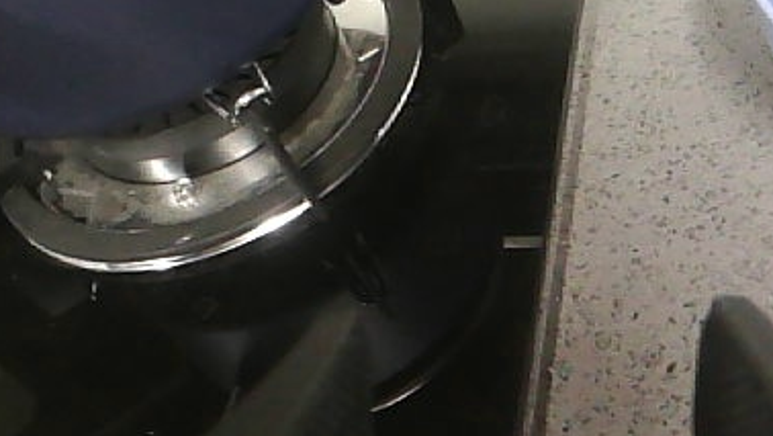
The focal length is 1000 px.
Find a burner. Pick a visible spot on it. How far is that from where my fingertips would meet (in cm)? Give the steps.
Where the fingertips would meet: pixel (543, 377), depth ≈ 11.7 cm
Burner: pixel (205, 179), depth ≈ 36.5 cm
Forward = object depth - fingertip depth = 36.5 - 11.7 = 24.8 cm
Right of the fingertips ≈ -12.1 cm
Down from the fingertips ≈ -0.5 cm
Distance = sqrt(forward^2 + right^2 + down^2) = sqrt(24.8^2 + (-12.1)^2 + (-0.5)^2) = 27.6 cm
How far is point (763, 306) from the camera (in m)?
0.298
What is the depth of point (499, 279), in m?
0.320
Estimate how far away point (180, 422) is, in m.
0.310
